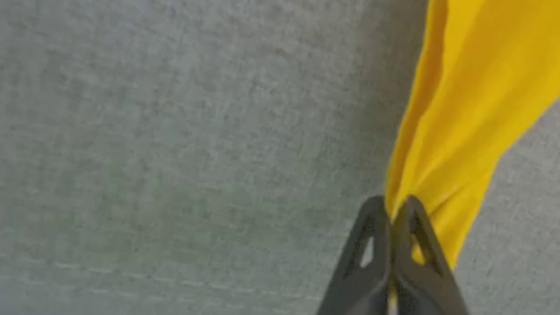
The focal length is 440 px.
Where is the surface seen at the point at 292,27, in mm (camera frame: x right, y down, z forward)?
(3, -30, 105)

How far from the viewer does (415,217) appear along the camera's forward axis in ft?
0.30

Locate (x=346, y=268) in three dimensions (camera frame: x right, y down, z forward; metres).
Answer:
(0.012, 0.021, 0.080)

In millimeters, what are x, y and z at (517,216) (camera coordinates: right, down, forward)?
(77, 19, 131)

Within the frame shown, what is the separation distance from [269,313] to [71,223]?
57 mm

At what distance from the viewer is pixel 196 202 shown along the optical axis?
0.11 meters

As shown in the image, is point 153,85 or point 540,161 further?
point 540,161

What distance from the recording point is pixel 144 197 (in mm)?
108

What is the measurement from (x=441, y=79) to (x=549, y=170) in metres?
0.06

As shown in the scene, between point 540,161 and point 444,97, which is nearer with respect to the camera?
point 444,97

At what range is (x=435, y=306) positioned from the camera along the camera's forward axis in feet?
0.22

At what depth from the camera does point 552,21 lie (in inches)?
4.10

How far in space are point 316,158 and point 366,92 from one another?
21 millimetres

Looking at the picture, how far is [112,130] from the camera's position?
103 mm

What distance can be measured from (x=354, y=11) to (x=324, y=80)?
18mm

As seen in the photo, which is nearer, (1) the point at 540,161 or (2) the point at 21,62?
(2) the point at 21,62

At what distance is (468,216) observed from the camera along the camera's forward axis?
108 mm

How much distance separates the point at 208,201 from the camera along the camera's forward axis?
11.1 cm

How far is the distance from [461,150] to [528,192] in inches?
1.76

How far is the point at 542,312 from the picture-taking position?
15.1 cm

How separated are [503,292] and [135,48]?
0.443 ft
